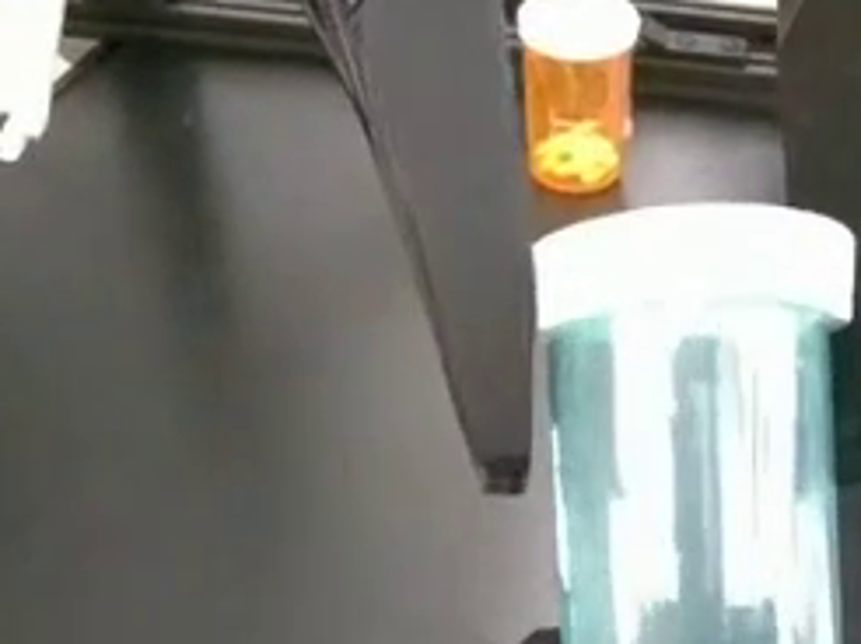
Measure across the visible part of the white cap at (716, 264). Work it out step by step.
Real size: about 2.5 cm
Edge pixels: (537, 266), (855, 263)
Size in the image = sqrt((855 - 537)^2 + (266 - 263)^2) = 318 px
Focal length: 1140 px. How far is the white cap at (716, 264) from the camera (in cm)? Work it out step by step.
Depth = focal length * real size / size in the image = 1140 * 2.5 / 318 = 9.0 cm
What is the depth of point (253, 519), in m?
0.339
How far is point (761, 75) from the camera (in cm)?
50.3
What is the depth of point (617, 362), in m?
0.088
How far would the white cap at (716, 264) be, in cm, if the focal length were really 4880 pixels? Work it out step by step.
Depth = focal length * real size / size in the image = 4880 * 2.5 / 318 = 38.4 cm
